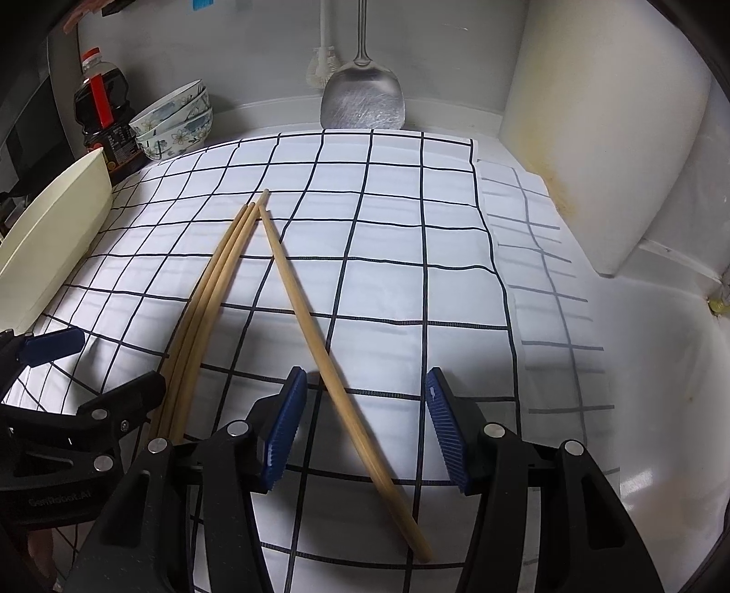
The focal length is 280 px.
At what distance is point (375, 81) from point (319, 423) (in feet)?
1.014

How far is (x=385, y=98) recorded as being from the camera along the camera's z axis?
0.245 m

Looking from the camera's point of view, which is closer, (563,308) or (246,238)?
(563,308)

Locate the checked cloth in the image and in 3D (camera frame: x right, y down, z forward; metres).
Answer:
[410,255], at (0.028, -0.025, 0.169)

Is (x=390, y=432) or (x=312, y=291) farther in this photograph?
(x=312, y=291)

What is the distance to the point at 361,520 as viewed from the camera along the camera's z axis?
0.086 metres

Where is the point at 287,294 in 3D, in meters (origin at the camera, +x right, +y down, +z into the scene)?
(-0.044, -0.002, 0.154)

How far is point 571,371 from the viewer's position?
123mm

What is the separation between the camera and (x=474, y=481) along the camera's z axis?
0.190ft

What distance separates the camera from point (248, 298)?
0.502 feet

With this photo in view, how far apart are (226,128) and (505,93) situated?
0.410 metres

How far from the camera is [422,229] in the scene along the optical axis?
0.185m

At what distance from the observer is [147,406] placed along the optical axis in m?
0.094

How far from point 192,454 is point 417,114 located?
421 mm

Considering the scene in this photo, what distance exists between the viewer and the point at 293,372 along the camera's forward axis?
112 millimetres

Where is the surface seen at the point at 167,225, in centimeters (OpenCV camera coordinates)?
(-17.7, -6.6, 20.2)

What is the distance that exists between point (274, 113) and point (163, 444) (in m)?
0.417

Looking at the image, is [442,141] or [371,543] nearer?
[371,543]
